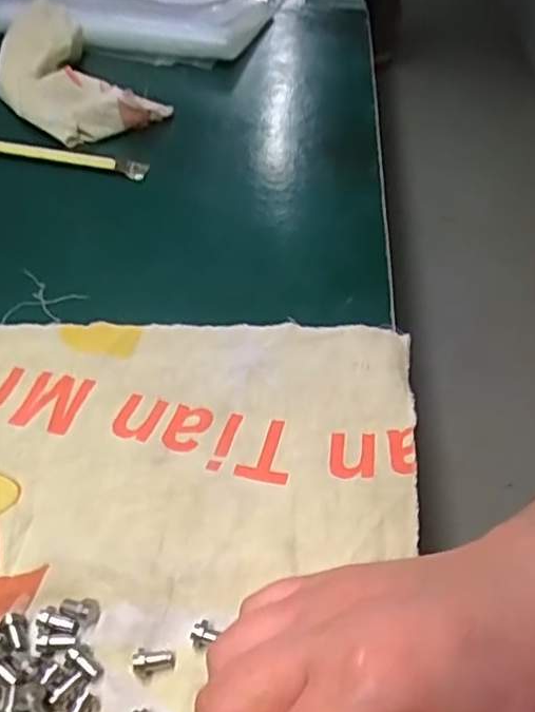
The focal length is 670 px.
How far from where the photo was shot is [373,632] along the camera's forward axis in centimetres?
18.0

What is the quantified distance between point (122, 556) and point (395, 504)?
0.112 meters

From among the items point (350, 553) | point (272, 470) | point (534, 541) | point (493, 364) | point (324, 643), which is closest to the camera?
point (324, 643)

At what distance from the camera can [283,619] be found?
0.204m

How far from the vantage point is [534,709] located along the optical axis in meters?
0.176

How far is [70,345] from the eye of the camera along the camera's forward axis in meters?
0.356

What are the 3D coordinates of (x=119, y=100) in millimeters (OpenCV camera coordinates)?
(-104, -182, 515)

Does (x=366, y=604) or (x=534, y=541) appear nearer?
(x=366, y=604)

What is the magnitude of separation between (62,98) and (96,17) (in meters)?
0.156

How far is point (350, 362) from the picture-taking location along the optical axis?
1.098 ft

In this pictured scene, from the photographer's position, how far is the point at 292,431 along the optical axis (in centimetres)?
30.6

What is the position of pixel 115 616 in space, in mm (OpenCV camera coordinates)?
(-55, 96, 245)

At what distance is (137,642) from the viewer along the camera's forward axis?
0.783 ft

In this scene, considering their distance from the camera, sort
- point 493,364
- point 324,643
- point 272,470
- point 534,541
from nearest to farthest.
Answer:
1. point 324,643
2. point 534,541
3. point 272,470
4. point 493,364

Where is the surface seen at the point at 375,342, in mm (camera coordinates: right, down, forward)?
(56, -6, 341)

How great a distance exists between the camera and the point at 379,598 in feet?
0.627

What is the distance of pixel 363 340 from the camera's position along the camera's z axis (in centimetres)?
34.3

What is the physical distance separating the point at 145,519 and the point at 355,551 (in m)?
0.087

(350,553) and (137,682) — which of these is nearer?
(137,682)

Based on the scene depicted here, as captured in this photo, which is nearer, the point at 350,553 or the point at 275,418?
the point at 350,553

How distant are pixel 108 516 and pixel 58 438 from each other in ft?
0.174

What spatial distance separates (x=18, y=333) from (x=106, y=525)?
0.136 m

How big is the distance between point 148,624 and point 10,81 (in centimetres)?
47.1
